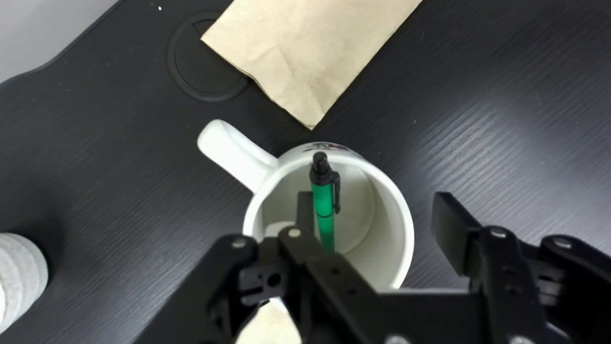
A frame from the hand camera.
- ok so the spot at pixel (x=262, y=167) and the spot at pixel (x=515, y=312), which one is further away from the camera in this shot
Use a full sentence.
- Seen from the camera, of the spot at pixel (x=262, y=167) and the spot at pixel (x=515, y=312) the further one is the spot at pixel (x=262, y=167).
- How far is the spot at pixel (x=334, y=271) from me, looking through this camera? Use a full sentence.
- From the viewpoint of this photo, the spot at pixel (x=334, y=271) is 9.5 cm away.
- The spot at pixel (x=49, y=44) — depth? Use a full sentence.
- The spot at pixel (x=49, y=44) lies at roughly 26.6 cm from the camera.
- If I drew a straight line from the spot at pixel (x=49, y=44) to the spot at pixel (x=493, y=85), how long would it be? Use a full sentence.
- The direct distance between the spot at pixel (x=49, y=44) and the spot at pixel (x=493, y=85) works out to 34.3 cm.
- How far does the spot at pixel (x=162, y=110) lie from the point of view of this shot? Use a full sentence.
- From where the picture was taken, the spot at pixel (x=162, y=110) is about 27.2 cm away.
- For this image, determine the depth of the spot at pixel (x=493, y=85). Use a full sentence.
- The distance between the lens and the spot at pixel (x=493, y=85) is 27.5 cm.
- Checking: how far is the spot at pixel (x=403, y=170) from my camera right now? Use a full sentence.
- The z-distance from the camera to the spot at pixel (x=403, y=170) is 28.1 cm.
